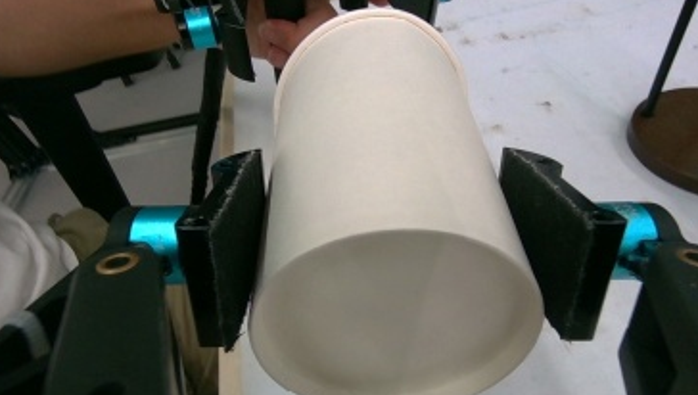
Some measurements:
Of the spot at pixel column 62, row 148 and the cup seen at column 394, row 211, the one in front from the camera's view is the cup seen at column 394, row 211.
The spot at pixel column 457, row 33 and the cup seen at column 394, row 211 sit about 41.8 cm from each other.
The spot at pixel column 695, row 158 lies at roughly 26.3 cm from the camera.
